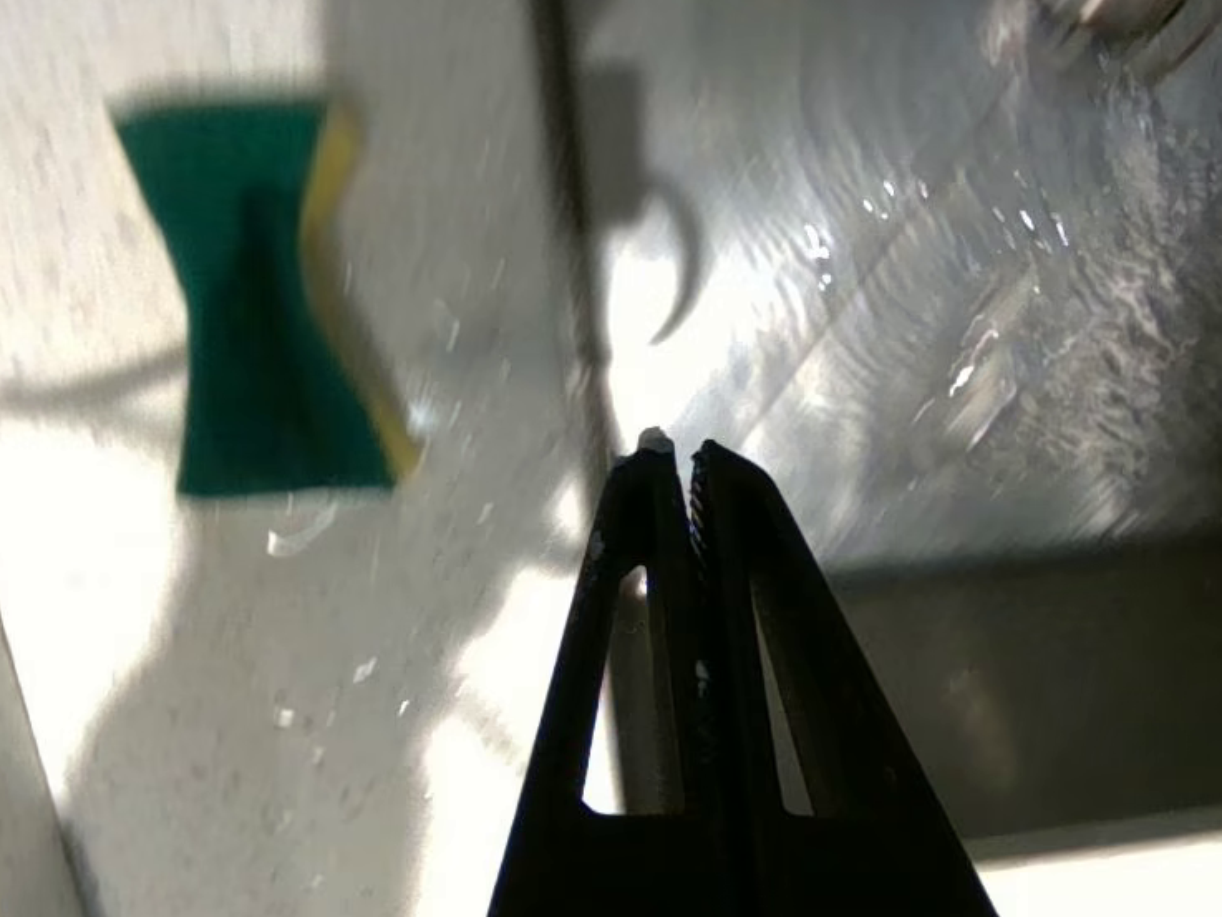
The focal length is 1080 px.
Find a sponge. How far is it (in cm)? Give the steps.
Location: (241, 163)
Edge pixels: (234, 102), (301, 489)
Size in pixels = √((301 - 234)² + (489 - 102)²) = 393 px
Actual size ≈ 9.2 cm
Depth = focal length × actual size / size in pixels = 1080 × 9.2 / 393 = 25.3 cm
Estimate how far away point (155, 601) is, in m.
0.294
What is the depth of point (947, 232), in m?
0.506
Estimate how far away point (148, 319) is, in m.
0.272
